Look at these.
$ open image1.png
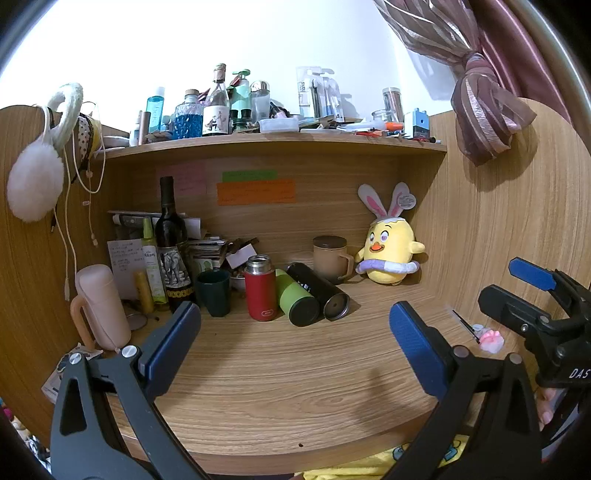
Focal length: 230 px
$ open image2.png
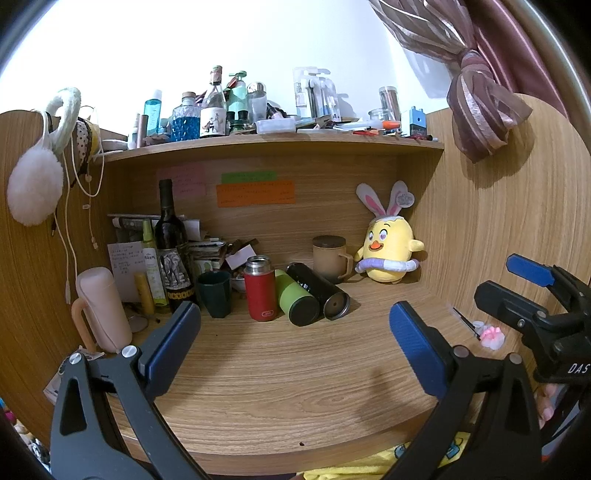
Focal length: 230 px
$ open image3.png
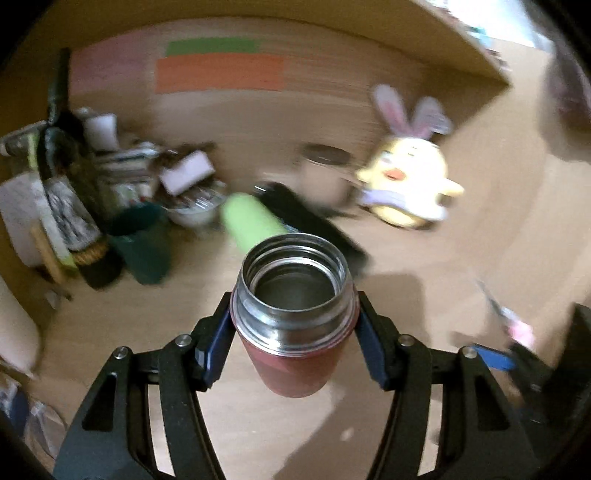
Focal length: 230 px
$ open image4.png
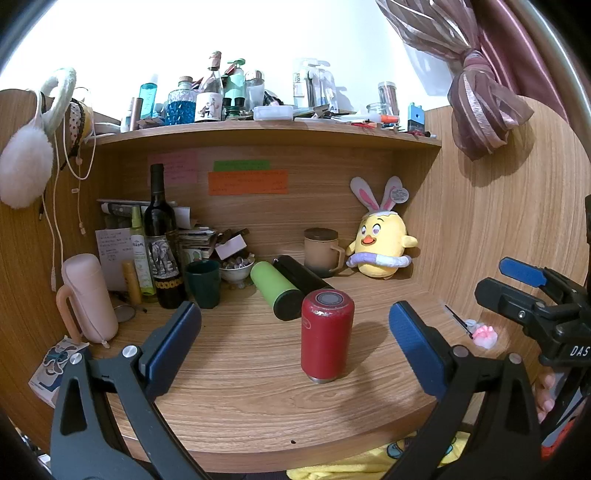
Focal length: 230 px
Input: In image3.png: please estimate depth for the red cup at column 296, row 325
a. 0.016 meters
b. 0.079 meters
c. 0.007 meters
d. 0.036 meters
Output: b
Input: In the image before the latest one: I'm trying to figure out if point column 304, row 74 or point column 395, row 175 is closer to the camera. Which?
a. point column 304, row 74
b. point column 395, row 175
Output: a
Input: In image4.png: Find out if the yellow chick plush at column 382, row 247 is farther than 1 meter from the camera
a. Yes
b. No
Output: b
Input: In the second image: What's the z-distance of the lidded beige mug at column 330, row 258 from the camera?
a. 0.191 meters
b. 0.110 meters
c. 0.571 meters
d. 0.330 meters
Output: c
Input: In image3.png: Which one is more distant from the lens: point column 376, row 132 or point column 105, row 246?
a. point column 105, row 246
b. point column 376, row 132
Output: b
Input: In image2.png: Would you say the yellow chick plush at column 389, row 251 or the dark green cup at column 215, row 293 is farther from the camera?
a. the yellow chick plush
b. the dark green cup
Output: a
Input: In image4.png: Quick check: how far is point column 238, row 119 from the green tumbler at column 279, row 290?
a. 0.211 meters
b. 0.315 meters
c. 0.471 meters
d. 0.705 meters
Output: b
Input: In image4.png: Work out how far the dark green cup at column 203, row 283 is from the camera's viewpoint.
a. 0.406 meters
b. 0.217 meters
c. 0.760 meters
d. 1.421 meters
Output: a
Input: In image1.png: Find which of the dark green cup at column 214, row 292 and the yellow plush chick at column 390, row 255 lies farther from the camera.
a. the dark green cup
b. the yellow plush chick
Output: b
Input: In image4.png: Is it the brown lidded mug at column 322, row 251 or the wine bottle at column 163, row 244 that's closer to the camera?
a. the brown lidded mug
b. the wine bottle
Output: b
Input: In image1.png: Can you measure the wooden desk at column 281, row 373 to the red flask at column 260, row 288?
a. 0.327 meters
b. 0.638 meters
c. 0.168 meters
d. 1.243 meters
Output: c
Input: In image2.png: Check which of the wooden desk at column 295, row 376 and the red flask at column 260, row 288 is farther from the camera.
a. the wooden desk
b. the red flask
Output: b
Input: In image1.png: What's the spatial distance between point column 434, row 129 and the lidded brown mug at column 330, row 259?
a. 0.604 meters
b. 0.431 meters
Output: b
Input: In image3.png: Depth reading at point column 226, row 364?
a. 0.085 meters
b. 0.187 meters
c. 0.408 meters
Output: b
